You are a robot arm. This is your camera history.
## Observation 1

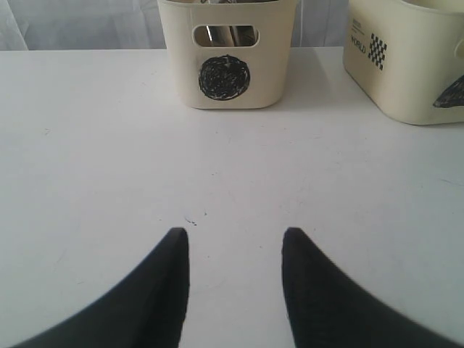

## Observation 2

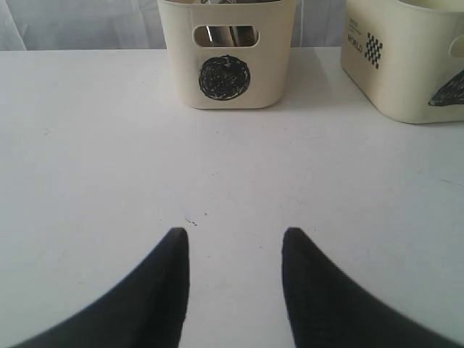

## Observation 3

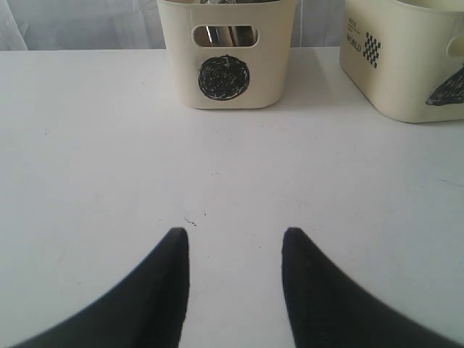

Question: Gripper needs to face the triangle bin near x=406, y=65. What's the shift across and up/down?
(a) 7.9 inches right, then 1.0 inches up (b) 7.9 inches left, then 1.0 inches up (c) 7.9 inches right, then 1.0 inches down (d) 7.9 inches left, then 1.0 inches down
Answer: a

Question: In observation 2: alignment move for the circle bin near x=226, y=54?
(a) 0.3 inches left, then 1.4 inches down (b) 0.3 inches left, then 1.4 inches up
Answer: b

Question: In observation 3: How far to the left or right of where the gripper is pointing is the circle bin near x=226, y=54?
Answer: 0.3 inches left

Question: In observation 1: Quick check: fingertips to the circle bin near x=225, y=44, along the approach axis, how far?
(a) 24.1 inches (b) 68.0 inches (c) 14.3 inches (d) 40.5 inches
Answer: c

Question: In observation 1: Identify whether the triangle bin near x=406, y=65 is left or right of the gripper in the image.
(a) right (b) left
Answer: a

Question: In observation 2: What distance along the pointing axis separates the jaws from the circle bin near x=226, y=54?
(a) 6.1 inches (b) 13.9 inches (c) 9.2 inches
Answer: b

